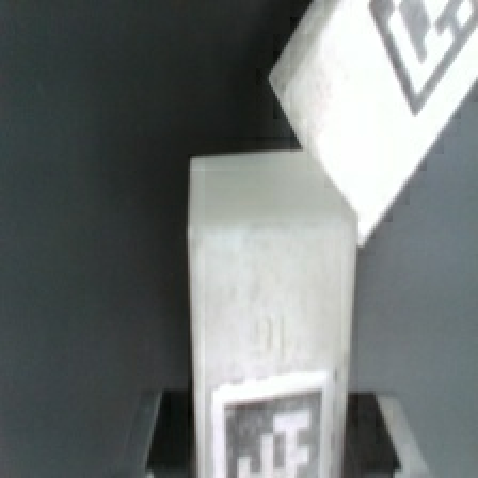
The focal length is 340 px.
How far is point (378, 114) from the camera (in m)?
0.084
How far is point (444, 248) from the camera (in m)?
0.123
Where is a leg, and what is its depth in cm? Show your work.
Pixel: (274, 299)
Edge pixels: (190, 313), (351, 313)
Apparent size = 351 - 190 = 161 px
Physical size ≈ 3.2 cm
Depth = focal length * physical size / apparent size = 340 * 3.2 / 161 = 6.8 cm
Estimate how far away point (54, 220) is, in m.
0.116
